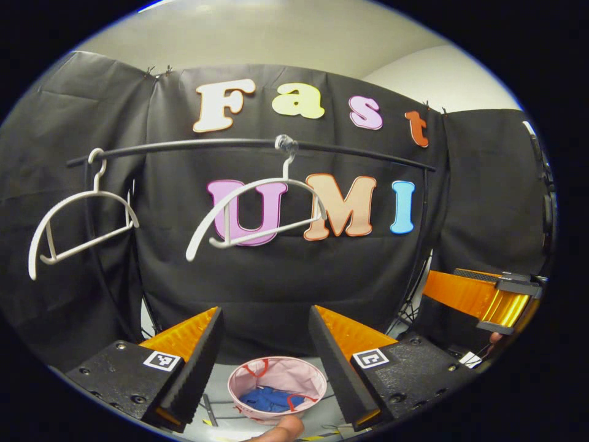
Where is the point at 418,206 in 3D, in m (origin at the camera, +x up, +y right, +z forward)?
(0.081, 0.618, 0.825)

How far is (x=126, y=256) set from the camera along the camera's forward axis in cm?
53.4

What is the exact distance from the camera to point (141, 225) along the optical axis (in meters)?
0.607

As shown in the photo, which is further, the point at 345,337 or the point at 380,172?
the point at 380,172

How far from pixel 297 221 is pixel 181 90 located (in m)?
0.882

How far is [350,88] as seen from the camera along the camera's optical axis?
773 millimetres

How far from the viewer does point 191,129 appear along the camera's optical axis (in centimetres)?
65.5

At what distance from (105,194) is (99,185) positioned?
0.321m

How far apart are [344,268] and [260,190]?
521 millimetres

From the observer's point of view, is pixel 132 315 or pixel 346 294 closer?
pixel 132 315

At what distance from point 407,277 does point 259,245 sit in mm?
734

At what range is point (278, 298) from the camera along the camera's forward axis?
796 millimetres

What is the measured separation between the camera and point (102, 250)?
39.7cm

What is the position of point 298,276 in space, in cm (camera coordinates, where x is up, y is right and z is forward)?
(-26.5, 2.2, 79.6)

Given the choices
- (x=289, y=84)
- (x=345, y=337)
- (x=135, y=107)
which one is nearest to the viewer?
(x=345, y=337)

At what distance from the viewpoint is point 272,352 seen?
0.884 meters

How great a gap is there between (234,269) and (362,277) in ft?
1.892

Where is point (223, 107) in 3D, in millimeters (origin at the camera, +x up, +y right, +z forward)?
(572, -290, 681)

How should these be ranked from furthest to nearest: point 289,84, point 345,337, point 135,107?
point 289,84 > point 135,107 > point 345,337

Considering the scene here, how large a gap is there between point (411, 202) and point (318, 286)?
625 millimetres

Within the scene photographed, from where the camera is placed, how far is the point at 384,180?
0.809 metres

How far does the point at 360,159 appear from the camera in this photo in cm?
78.0

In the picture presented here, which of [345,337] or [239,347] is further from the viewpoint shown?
[239,347]
